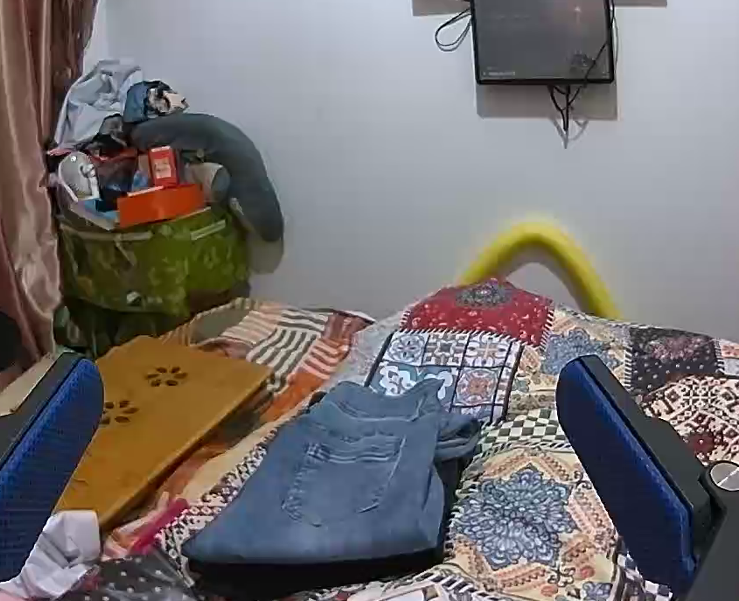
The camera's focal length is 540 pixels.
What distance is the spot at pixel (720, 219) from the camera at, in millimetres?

approx. 1358 millimetres

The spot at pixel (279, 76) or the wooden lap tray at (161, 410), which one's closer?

the wooden lap tray at (161, 410)

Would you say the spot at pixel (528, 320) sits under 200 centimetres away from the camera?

yes

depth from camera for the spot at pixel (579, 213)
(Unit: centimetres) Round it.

approx. 152 centimetres

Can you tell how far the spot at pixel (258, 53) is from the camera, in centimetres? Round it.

approx. 170 centimetres

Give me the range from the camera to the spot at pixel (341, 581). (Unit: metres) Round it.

approx. 0.46 metres

